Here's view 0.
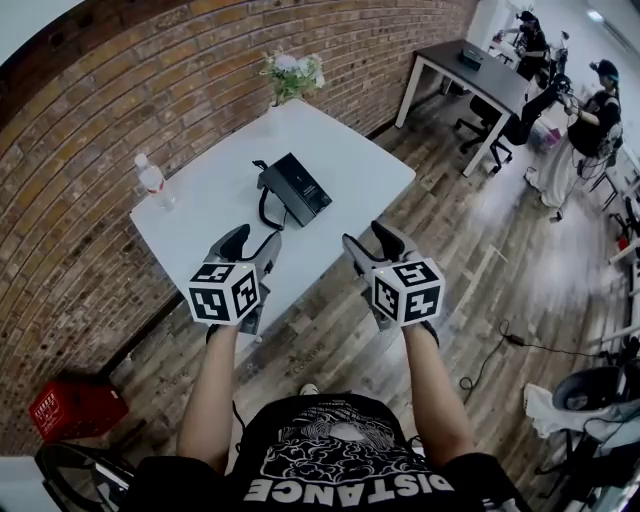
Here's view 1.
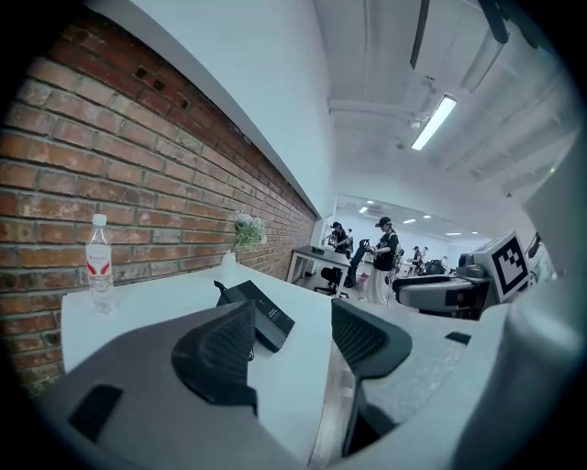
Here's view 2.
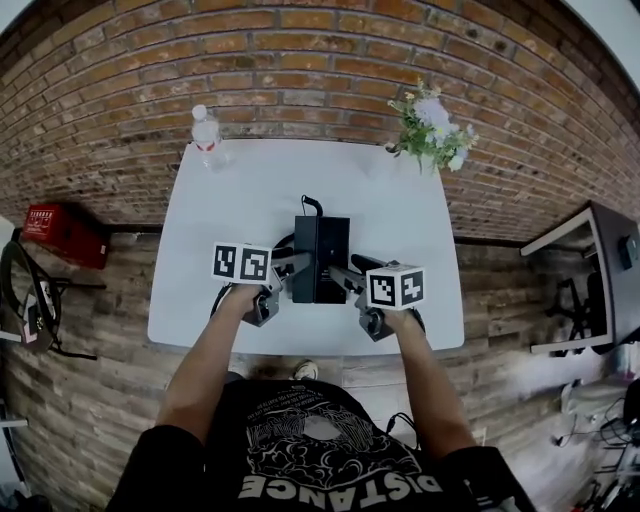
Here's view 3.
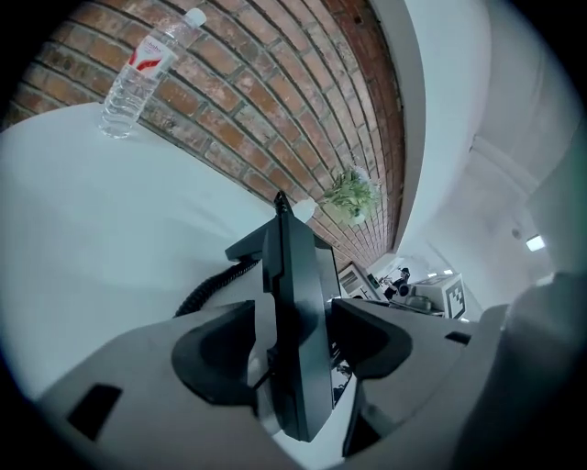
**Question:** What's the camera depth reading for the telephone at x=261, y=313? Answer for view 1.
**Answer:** 0.33 metres

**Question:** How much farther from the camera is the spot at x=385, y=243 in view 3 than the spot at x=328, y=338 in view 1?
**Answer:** 1.53 metres

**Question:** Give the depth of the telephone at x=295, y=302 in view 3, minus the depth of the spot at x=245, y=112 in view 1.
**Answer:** -0.32 metres

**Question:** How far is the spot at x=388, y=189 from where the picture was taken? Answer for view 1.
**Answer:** 2.81 metres

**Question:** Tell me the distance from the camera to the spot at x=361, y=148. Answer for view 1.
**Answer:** 2.63 metres

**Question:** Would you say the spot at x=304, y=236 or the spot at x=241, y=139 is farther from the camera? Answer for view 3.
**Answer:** the spot at x=241, y=139

